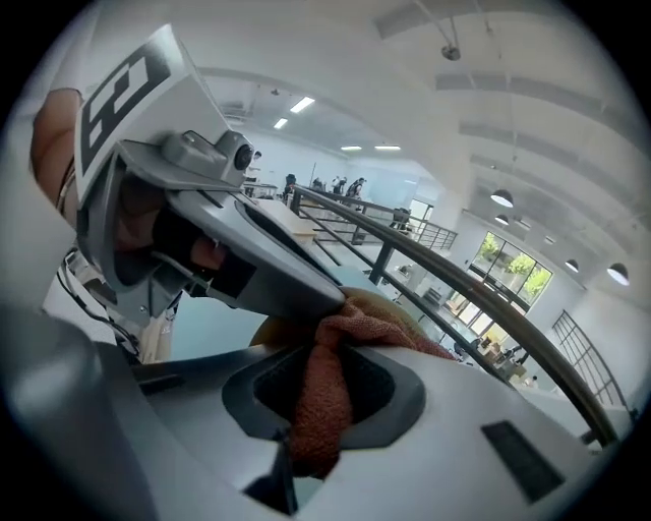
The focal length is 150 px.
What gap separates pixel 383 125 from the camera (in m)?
1.774

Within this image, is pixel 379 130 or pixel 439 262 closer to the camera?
pixel 439 262

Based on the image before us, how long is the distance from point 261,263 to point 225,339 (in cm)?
42.4

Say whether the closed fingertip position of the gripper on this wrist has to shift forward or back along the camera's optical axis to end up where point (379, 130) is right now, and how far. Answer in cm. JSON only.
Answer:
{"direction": "forward", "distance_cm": 170.2}

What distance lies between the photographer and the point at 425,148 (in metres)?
2.331

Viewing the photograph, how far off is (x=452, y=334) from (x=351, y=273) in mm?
550

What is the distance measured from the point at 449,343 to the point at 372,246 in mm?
4654

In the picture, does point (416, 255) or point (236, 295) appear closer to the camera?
point (236, 295)

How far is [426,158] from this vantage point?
8.216 feet

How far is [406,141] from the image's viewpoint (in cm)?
209.6

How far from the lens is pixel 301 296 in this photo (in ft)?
0.254

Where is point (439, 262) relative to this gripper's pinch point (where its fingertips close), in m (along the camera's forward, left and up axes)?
(0.436, -0.466, 0.046)

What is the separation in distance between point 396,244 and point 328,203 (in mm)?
706

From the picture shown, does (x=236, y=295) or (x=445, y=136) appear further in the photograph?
(x=445, y=136)

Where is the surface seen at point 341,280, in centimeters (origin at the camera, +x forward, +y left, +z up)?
(70.3, -6.5, -9.3)

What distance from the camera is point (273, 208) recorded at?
1.602m

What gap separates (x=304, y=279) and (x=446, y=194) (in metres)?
5.925

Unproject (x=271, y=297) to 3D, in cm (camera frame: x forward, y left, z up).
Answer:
(7.1, 2.7, -1.8)

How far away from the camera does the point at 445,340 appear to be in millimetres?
4289

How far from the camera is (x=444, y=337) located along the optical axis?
4385 mm

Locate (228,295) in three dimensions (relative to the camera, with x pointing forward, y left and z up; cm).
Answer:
(6.5, 4.7, -1.7)

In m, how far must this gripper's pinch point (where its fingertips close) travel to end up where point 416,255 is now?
0.660

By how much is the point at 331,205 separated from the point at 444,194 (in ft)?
16.211

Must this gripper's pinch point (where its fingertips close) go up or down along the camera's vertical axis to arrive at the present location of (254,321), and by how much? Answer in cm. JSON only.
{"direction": "down", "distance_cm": 12.9}

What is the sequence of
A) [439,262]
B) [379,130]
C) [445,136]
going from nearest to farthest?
[439,262], [379,130], [445,136]

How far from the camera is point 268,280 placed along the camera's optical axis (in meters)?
0.066

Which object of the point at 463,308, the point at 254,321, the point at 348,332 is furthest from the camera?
the point at 463,308
